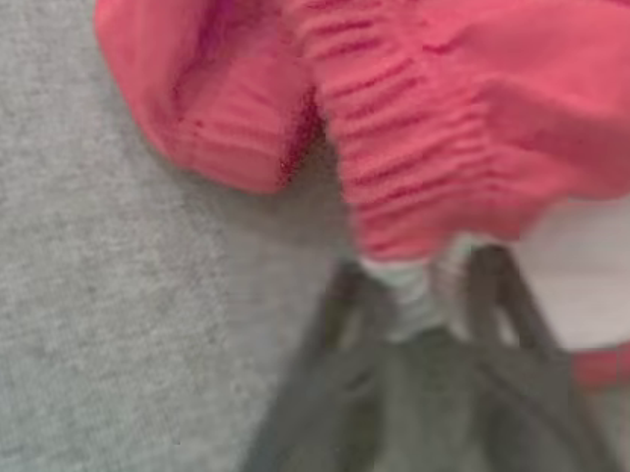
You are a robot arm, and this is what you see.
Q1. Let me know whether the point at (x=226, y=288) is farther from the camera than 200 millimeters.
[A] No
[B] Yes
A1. [A] No

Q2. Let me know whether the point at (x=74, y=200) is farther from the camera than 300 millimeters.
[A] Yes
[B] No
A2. [B] No

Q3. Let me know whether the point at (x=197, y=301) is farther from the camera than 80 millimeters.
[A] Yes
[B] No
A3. [A] Yes

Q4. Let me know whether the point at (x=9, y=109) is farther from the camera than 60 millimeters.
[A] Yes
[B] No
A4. [A] Yes

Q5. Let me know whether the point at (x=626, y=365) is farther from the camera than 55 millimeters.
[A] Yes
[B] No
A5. [A] Yes

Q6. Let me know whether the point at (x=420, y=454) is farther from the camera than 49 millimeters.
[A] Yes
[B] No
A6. [A] Yes

